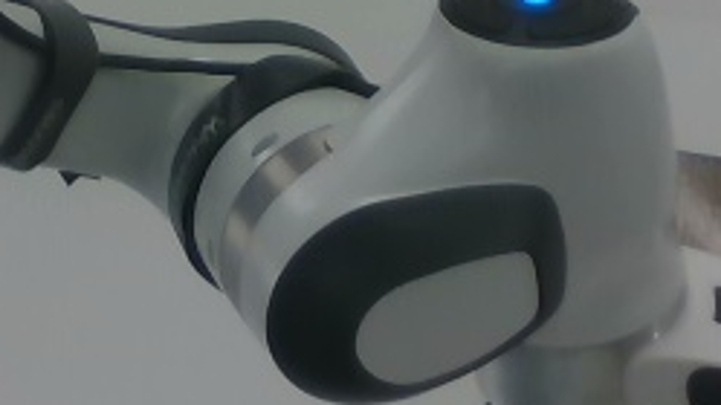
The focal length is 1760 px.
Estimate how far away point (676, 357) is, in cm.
66.4
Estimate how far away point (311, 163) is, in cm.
62.6
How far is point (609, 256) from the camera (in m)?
0.642
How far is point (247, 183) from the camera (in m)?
0.640
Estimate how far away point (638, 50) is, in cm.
61.7
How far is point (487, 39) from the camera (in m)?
0.611
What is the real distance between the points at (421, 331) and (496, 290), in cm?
3.0
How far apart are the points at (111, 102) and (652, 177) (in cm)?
20.2
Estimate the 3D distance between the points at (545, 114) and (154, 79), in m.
0.154
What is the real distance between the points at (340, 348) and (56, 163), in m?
0.139
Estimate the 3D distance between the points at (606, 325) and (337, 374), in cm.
11.4
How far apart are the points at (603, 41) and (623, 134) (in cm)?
3.6
